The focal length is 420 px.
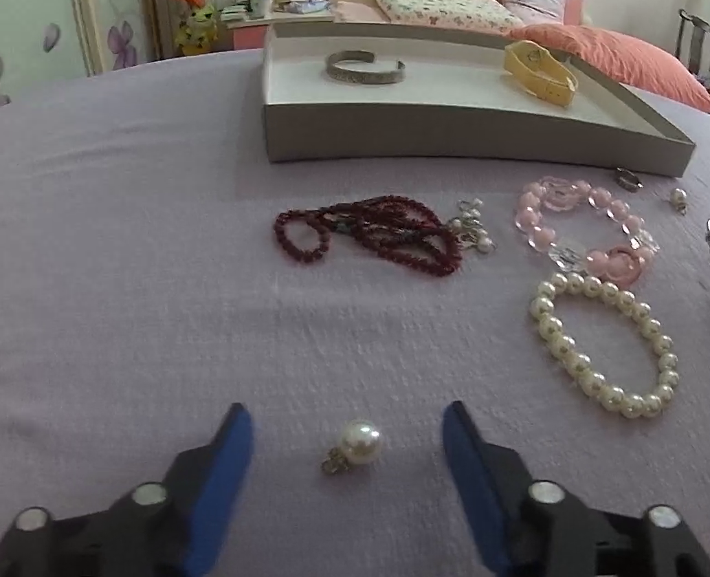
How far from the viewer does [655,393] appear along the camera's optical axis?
0.434 feet

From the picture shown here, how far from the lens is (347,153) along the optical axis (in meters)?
0.226

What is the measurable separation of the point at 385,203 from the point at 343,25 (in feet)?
0.835

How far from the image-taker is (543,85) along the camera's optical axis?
317 mm

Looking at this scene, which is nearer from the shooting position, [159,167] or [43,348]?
[43,348]

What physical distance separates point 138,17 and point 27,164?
5.975 feet

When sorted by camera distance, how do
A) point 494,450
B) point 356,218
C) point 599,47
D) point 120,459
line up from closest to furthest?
point 494,450 < point 120,459 < point 356,218 < point 599,47

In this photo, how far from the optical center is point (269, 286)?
164mm

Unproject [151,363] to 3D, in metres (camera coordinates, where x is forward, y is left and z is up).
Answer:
(0.137, 0.073, -0.026)

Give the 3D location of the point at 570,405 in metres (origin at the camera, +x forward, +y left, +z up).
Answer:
(0.135, -0.078, -0.041)

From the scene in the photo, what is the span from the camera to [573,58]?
376 mm

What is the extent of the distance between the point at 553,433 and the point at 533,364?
28 millimetres

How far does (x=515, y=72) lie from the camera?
0.343 meters

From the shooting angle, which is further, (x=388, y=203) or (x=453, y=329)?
(x=388, y=203)

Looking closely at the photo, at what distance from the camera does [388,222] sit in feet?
0.620

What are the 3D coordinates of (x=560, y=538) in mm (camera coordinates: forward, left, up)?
(59, -37, -44)

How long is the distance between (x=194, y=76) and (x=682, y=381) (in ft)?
1.353

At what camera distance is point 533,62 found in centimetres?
35.0

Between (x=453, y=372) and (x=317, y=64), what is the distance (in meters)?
0.308

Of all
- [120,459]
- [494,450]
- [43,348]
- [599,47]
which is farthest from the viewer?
[599,47]

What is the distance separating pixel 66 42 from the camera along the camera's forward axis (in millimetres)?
901

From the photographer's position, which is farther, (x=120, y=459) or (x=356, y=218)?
(x=356, y=218)

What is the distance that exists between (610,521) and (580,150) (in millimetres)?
243
